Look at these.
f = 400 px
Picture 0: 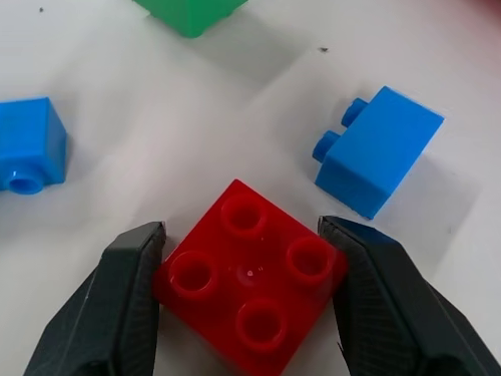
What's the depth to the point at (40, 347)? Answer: 6.2cm
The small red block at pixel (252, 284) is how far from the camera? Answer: 8.2cm
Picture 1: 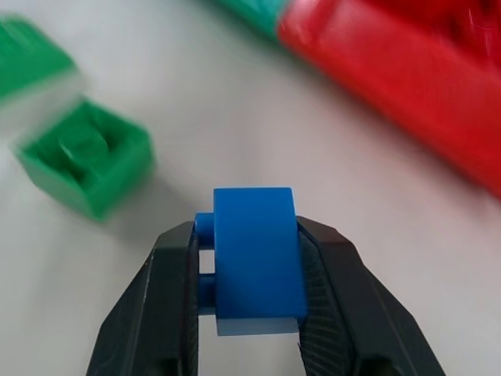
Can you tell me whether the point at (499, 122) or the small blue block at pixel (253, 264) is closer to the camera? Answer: The small blue block at pixel (253, 264)
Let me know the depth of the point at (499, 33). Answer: 14.1cm
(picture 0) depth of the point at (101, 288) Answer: 7.1cm
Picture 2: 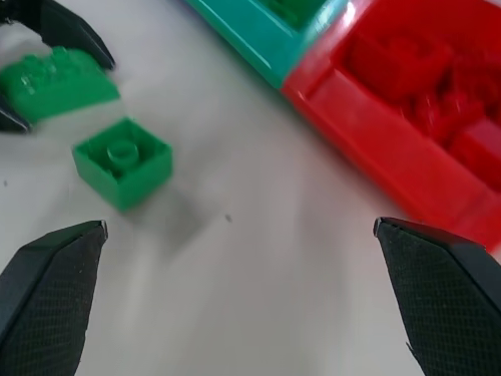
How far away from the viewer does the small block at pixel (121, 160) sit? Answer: 16.7cm
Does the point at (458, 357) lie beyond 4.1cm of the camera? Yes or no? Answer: Yes
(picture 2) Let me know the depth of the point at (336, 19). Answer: 19.9cm
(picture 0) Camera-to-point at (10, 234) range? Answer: 10.9cm
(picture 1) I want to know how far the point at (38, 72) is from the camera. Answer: 16.9cm
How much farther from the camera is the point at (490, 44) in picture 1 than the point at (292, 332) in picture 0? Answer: 6.0cm
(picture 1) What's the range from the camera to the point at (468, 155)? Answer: 13.2cm
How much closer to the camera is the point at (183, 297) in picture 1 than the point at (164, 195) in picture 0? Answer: 5.3cm
